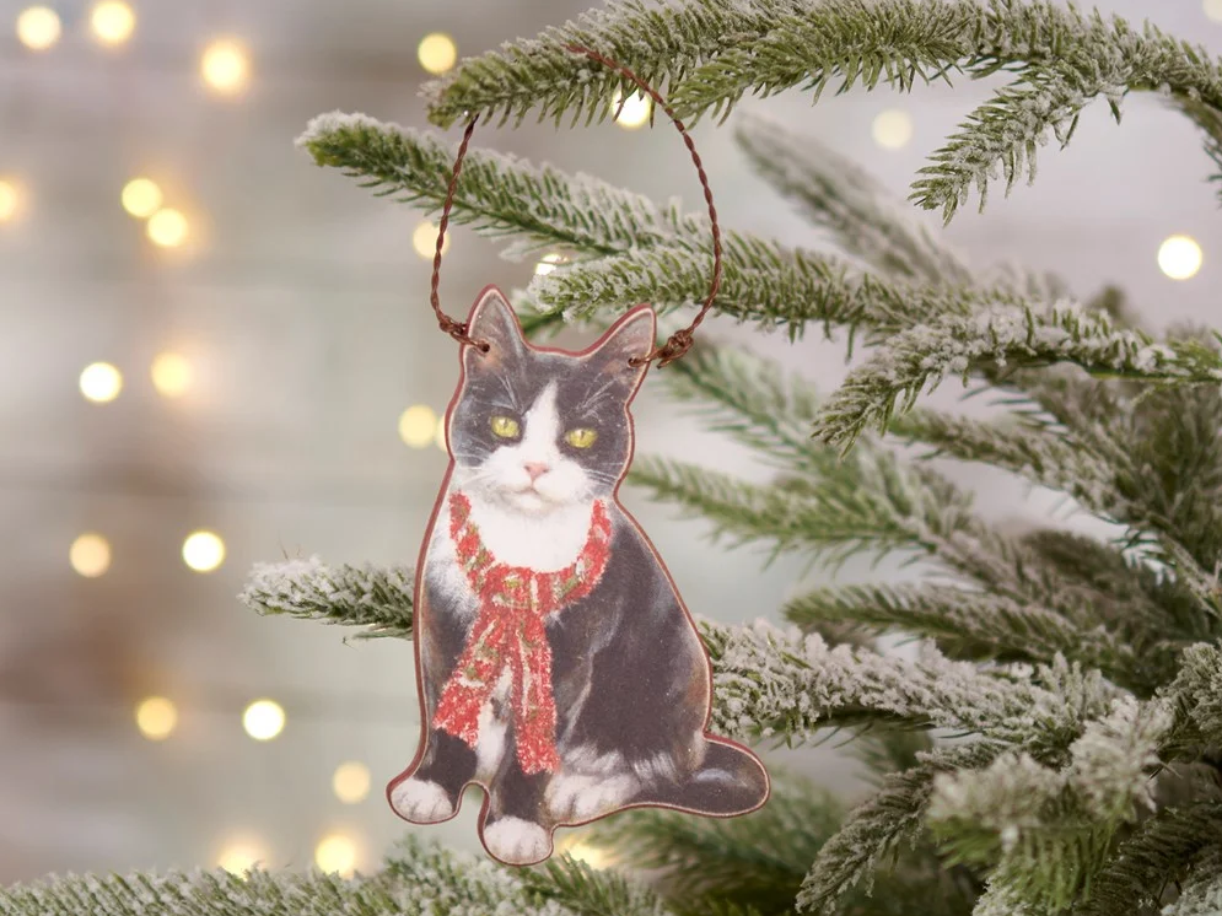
**Question:** How wide is the wire hanging loop, so I know how far to open the claw? Reply in plain English.
**Answer:** To grasp the wire hanging loop, the gripper must open about 4.9 centimeters.

**Question:** So how far is the wire hanging loop @ (672, 340) from the cat ornament @ (554, 608)? Reply in plain English.
**Answer:** The segment joining the wire hanging loop @ (672, 340) and the cat ornament @ (554, 608) has a length of 5.0 centimeters.

**Question:** Can you estimate how long the cat ornament @ (554, 608) is? Reply in plain English.
**Answer:** The real-world length of the cat ornament @ (554, 608) comes to approximately 9.2 centimeters.

